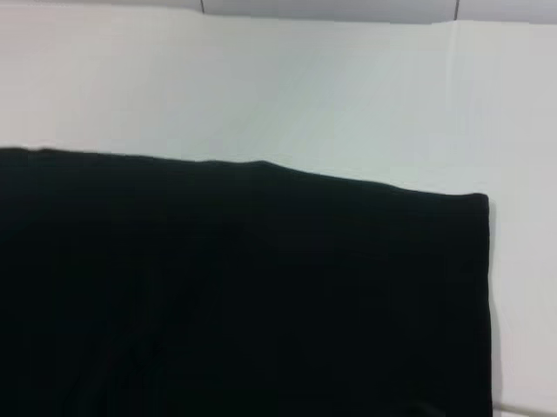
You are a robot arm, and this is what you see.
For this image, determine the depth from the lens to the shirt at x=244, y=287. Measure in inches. 14.5 inches
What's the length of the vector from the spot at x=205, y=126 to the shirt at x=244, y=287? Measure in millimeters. 235 millimeters
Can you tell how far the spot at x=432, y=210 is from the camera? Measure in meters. 0.422 meters
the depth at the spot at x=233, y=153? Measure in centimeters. 50.5 centimeters
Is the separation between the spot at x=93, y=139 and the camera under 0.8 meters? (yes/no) Yes
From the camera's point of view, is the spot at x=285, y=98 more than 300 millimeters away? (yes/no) Yes
